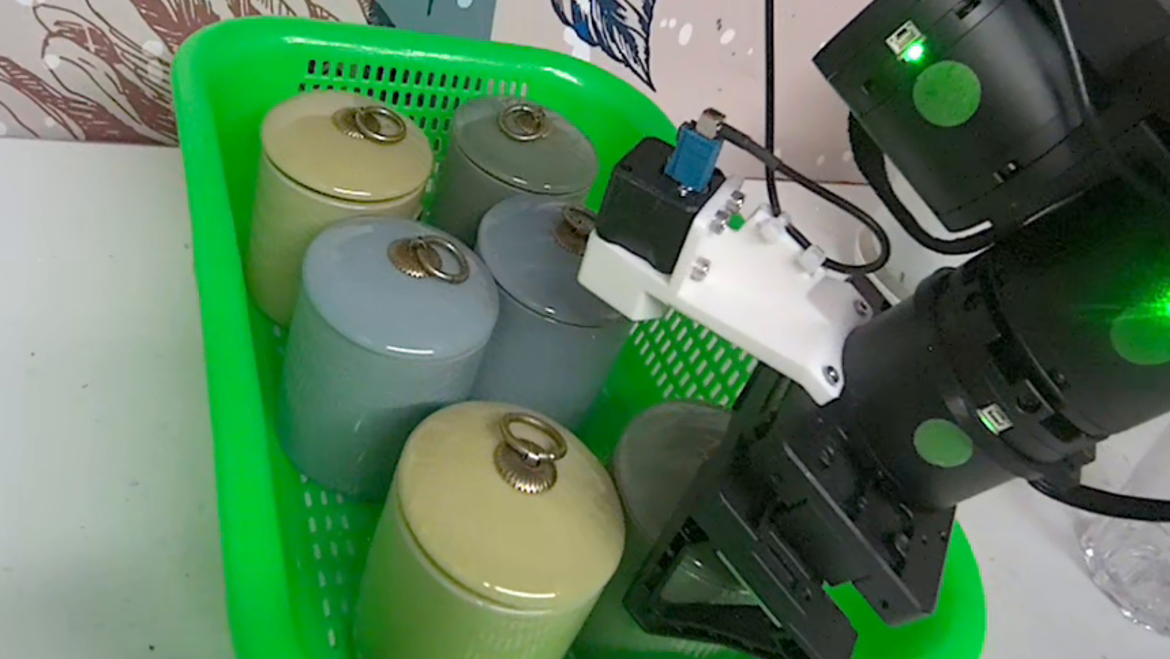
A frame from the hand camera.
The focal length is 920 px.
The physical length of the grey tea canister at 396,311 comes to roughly 11 centimetres.
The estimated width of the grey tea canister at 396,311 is 7 centimetres.
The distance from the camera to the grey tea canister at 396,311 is 35 centimetres.
